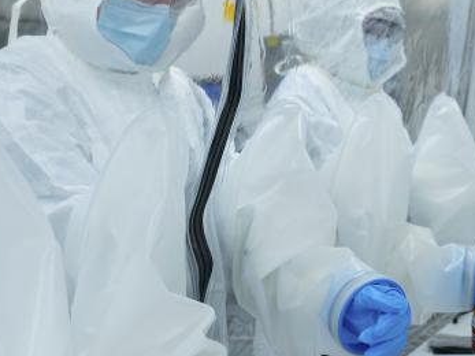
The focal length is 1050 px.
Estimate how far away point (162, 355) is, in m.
1.476
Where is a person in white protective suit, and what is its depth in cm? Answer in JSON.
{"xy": [88, 185], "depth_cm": 163.6}
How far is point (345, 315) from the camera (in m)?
1.875
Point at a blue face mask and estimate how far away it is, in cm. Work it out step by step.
Pixel: (136, 28)
Endpoints: (97, 8), (166, 43)
Span in pixels = √((166 − 97)² + (43 − 8)²) = 77 px
True span ≈ 12.7 cm
Distance from the camera = focal length × true span ÷ span in pixels = 1050 × 12.7 ÷ 77 = 173.2 cm
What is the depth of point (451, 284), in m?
2.426
